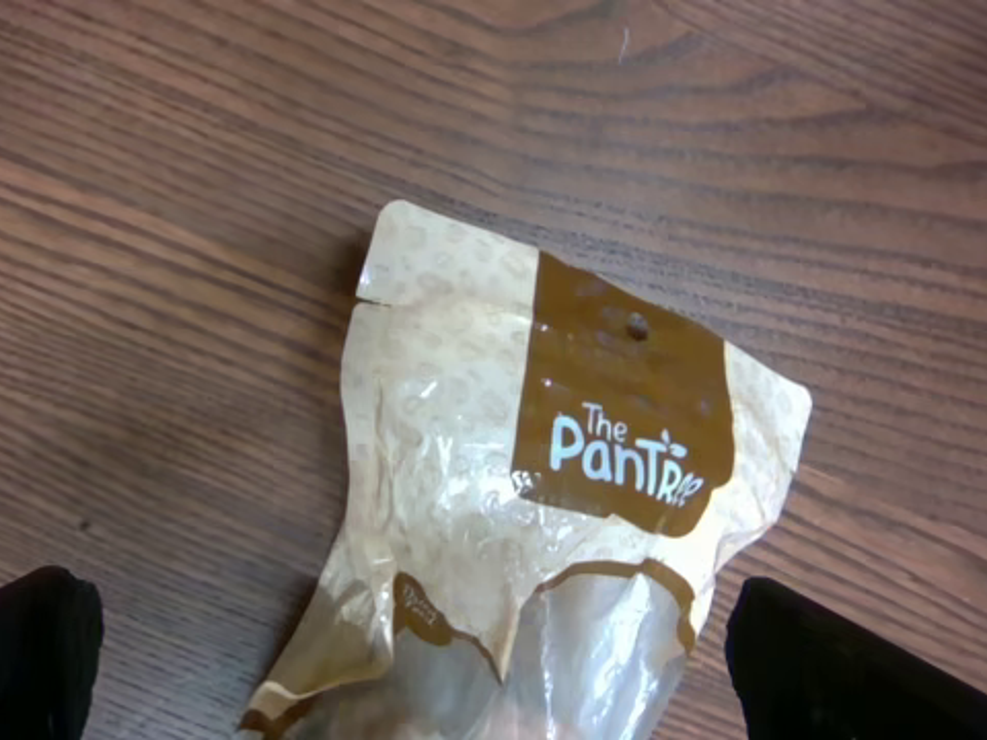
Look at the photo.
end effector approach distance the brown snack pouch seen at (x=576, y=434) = 7 centimeters
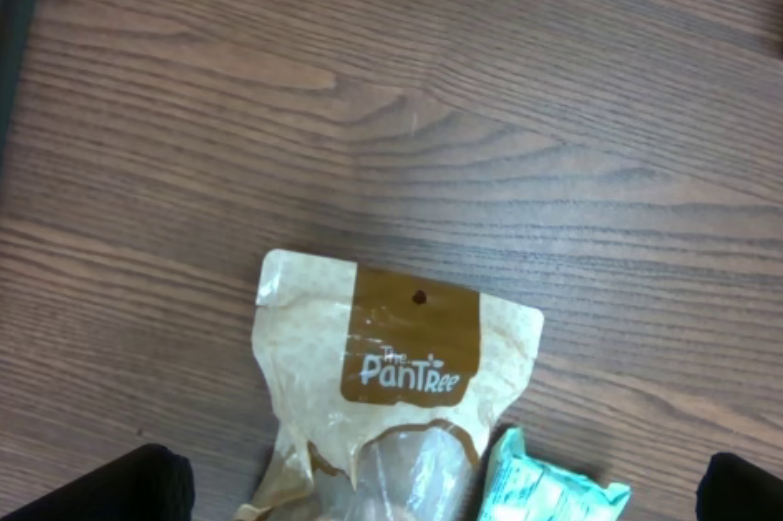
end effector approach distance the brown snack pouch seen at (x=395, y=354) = 14 centimeters
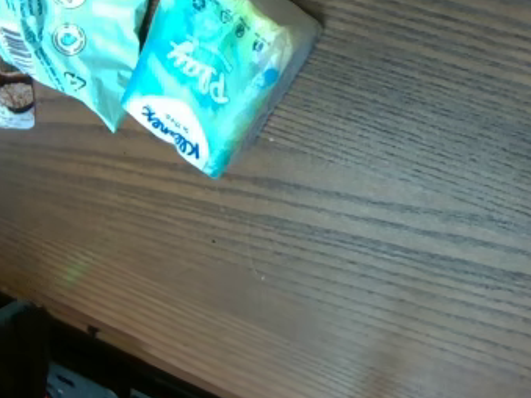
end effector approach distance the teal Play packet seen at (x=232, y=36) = 10 centimeters
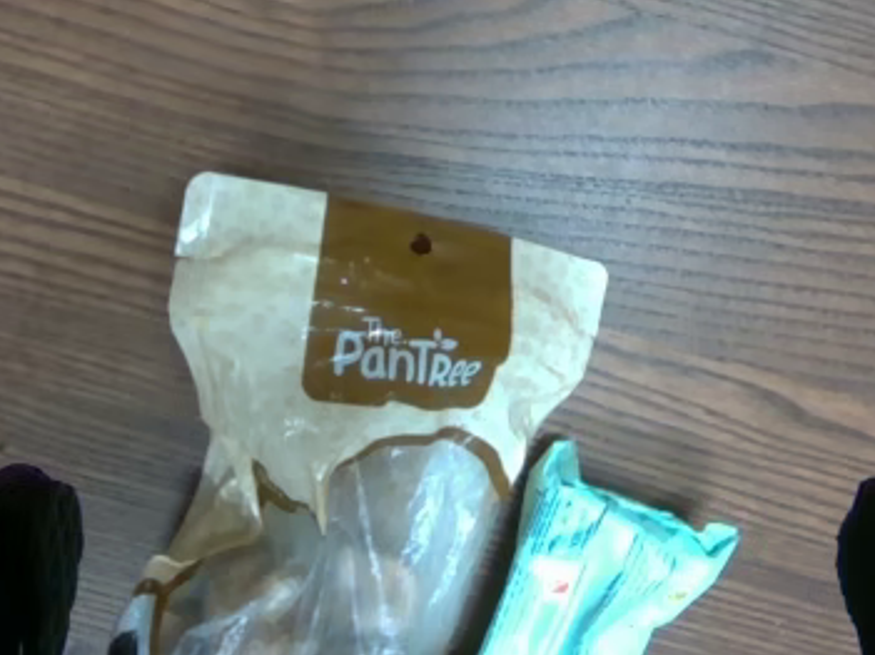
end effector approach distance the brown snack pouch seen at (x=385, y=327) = 14 centimeters
